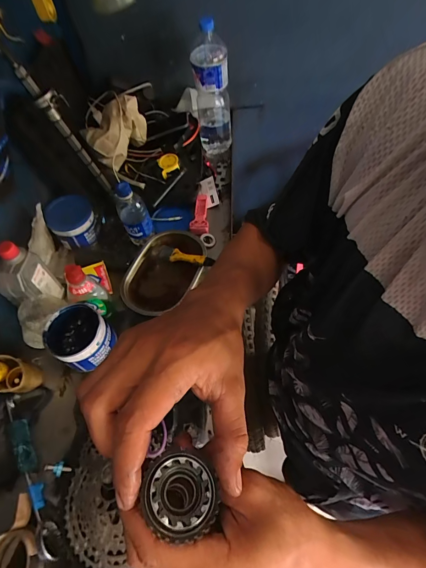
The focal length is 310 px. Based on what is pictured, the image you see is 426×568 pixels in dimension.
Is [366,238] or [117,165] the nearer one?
[366,238]

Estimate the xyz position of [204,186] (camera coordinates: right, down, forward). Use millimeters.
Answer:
(-23, -253, 806)

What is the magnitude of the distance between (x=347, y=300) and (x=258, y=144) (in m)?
0.94

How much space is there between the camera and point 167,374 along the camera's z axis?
0.19m

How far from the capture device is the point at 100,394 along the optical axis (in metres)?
0.18

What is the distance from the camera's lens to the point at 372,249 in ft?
0.79

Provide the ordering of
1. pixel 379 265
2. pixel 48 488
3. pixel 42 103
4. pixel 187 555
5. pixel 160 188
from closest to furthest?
pixel 187 555 < pixel 379 265 < pixel 48 488 < pixel 42 103 < pixel 160 188

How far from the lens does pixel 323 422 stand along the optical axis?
0.38 metres

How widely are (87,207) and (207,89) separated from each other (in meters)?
0.40

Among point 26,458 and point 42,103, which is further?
point 42,103

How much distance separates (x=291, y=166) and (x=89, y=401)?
1.28m

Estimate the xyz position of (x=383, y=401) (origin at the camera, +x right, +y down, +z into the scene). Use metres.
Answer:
(0.143, 0.099, 0.261)

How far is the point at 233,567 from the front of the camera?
0.17 meters

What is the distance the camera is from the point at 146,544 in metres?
0.18

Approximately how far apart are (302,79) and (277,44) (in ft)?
0.60

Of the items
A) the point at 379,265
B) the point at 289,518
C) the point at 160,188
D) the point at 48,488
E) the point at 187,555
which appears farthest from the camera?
the point at 160,188

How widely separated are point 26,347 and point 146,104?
0.73m

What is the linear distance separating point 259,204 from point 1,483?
1.18 m

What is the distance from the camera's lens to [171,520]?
0.582 ft

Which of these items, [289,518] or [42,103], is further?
[42,103]

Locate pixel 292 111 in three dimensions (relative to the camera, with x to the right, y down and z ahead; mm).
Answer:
(270, -583, 1051)

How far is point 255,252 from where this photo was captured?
14.79 inches

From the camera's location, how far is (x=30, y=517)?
1.506 feet
